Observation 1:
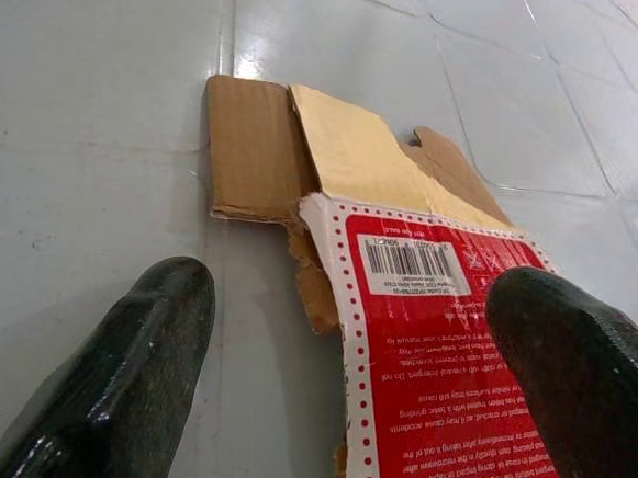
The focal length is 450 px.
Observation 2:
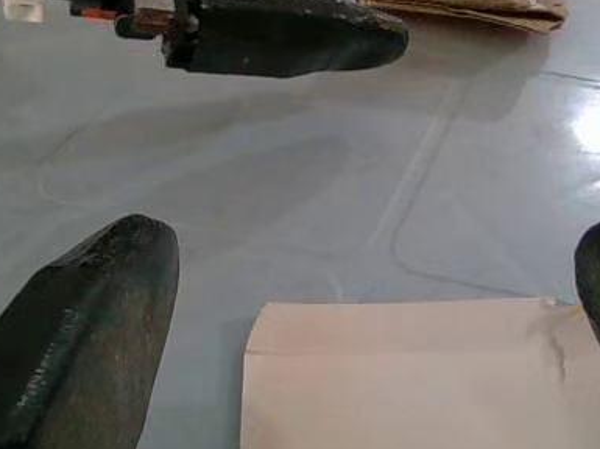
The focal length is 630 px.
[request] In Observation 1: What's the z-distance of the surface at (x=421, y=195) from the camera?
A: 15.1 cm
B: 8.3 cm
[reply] A
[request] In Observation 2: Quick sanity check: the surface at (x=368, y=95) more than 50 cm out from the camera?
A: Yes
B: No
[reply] B
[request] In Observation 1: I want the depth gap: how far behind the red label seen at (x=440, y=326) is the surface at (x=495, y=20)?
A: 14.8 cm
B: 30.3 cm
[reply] A
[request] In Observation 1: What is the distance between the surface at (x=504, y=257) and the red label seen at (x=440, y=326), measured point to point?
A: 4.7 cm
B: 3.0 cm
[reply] A
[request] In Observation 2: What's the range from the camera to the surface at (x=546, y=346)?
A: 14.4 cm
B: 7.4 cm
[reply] A
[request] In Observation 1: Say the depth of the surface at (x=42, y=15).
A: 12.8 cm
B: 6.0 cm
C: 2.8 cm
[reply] A
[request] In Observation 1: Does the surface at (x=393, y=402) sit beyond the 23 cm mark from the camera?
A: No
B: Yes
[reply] A
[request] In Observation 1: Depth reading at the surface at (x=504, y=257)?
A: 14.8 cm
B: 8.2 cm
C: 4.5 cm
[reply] A
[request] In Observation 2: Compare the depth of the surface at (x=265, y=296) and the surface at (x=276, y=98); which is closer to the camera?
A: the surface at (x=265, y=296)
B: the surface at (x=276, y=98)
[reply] A
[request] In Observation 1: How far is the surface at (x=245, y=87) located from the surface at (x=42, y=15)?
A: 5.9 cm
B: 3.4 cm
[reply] A
